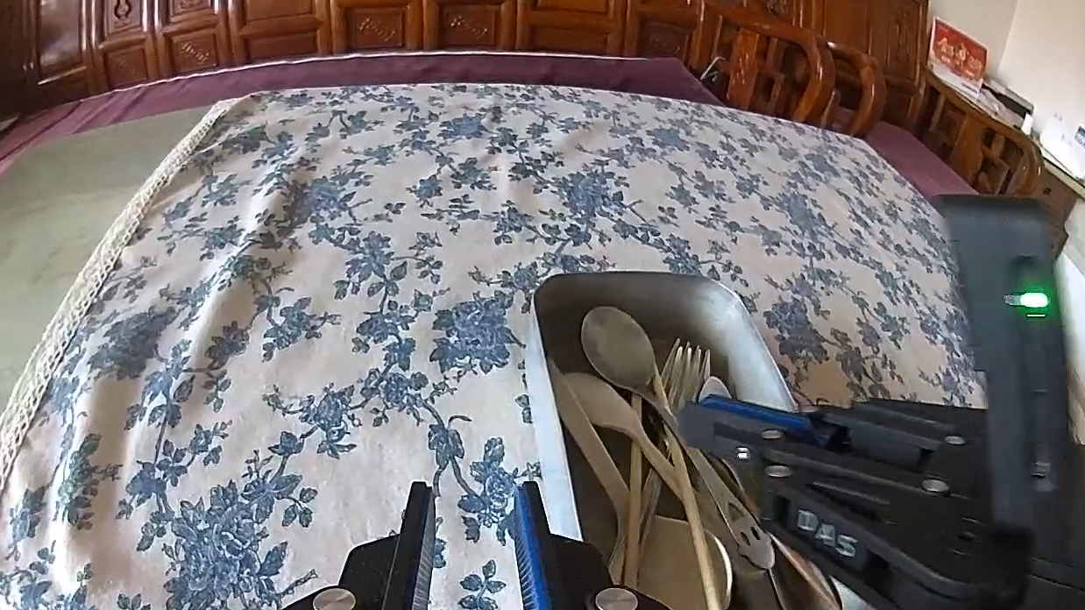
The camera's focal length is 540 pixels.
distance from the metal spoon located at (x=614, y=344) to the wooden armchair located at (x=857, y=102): 39.0 in
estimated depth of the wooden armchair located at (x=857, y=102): 30.7 in
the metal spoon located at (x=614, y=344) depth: 11.2 in
